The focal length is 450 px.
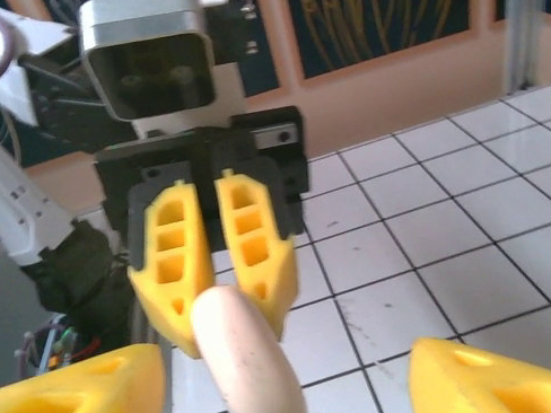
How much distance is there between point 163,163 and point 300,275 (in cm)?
38.7

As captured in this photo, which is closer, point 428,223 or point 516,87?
point 428,223

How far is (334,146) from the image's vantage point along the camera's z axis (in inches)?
32.12

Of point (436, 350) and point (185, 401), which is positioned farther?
point (185, 401)

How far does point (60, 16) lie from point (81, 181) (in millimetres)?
282

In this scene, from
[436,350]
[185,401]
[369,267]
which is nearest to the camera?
[436,350]

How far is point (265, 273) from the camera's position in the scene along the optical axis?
160 millimetres

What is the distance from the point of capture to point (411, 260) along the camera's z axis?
53.6 cm

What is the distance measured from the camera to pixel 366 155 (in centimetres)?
74.2

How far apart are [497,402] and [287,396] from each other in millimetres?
71

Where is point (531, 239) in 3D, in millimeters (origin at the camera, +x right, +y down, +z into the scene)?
(297, 39, 516)

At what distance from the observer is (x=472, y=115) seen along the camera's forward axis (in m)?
0.754

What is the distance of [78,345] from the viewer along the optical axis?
1.774 ft

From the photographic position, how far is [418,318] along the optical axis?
470mm

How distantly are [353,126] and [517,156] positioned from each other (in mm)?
291

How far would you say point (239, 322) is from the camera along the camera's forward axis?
0.436ft

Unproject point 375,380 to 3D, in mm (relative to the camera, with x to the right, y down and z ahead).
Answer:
(96, 167, 428)

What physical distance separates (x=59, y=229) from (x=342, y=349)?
32.1 cm

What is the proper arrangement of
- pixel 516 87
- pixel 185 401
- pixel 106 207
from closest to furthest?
pixel 106 207
pixel 185 401
pixel 516 87

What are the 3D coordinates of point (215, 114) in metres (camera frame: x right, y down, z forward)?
(-0.028, -0.043, 0.207)

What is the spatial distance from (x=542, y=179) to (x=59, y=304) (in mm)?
617

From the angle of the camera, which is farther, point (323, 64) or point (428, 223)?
point (323, 64)

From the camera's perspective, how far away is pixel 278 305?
0.515ft
